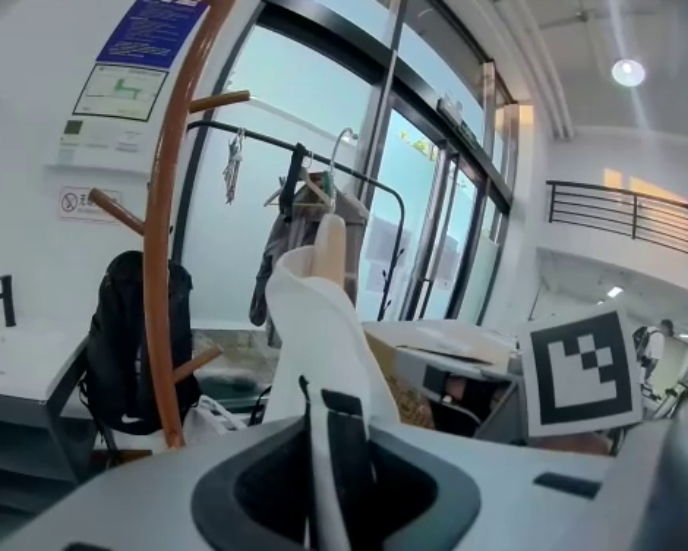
Query: Estimate the true distance between the coat rack @ column 158, row 217 and pixel column 507, row 137. Give it in metres. Digits only.
Result: 4.52
Query: Estimate the true distance between pixel column 412, row 258 and pixel column 239, row 337. Give it in metres. Digits only.
Result: 1.50
Query: Estimate the true distance between pixel column 442, row 283 and pixel column 201, row 302. Give it in metres. Digits only.
Result: 2.16
